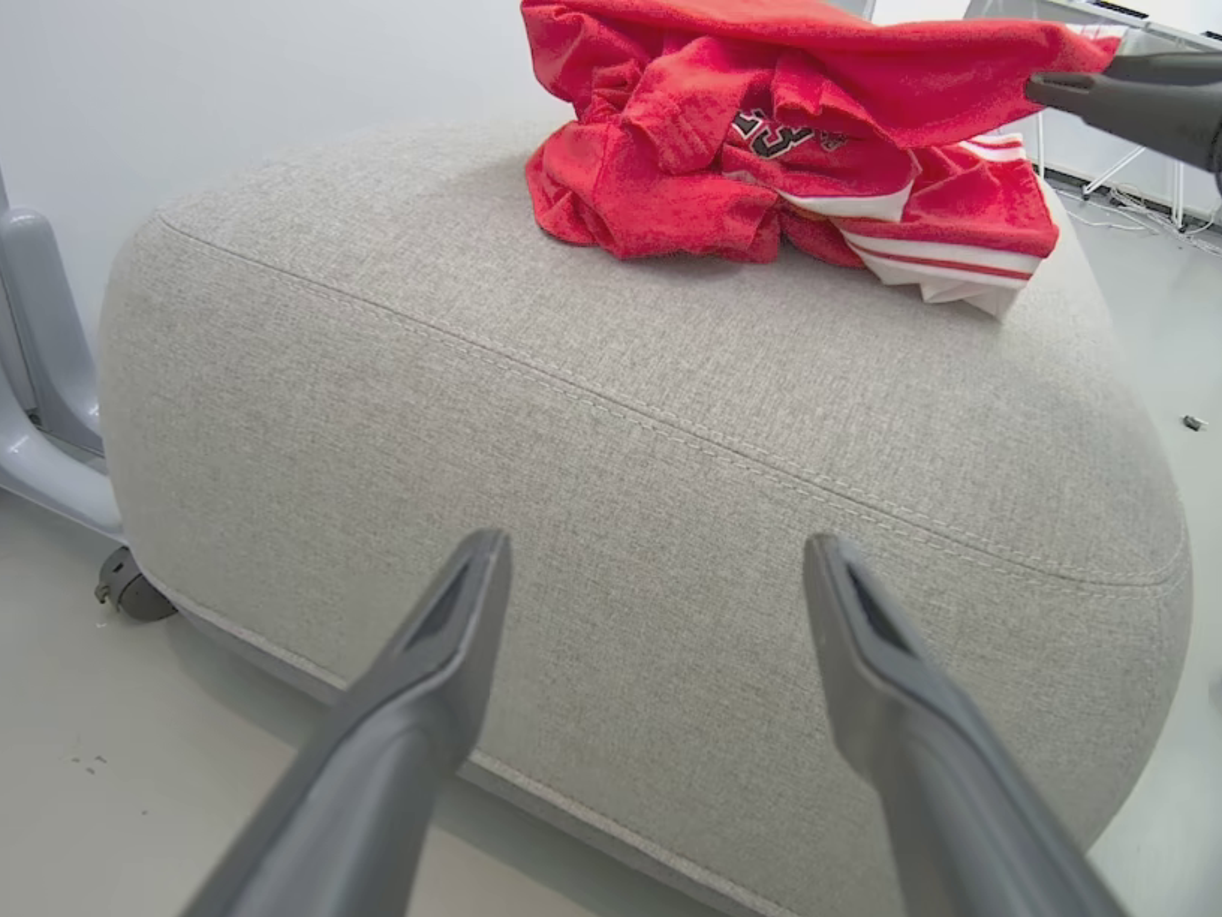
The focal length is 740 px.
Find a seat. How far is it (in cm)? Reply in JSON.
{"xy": [650, 451], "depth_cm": 28.1}
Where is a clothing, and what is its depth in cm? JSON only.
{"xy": [785, 137], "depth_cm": 31.6}
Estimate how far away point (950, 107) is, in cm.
29.6
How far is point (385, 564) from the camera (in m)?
0.328
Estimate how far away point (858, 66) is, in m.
0.295
